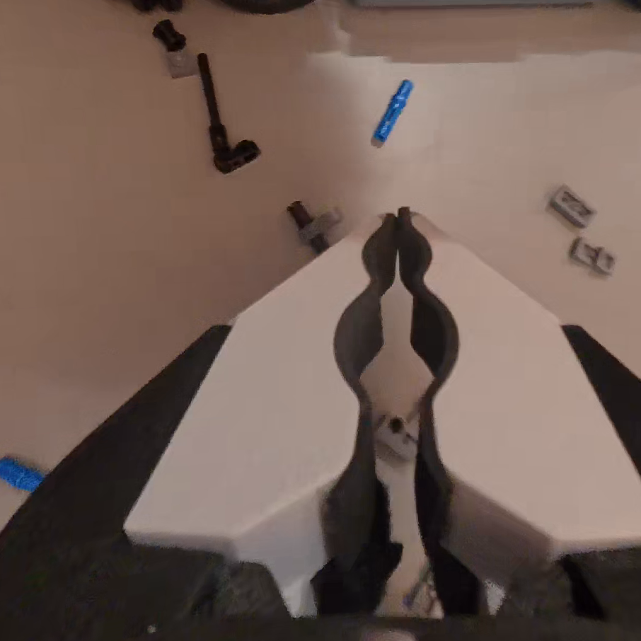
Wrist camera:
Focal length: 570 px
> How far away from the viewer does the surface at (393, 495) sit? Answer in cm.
Depth: 18.3 centimetres.
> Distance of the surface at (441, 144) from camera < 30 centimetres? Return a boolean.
true
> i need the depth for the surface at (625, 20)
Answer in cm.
Estimated at 20.8 centimetres.
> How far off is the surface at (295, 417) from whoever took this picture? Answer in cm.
Approximately 8.1 centimetres.
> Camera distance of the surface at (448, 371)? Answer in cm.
About 9.2 centimetres from the camera.
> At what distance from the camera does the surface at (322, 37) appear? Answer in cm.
The surface at (322, 37) sits about 19.6 centimetres away.
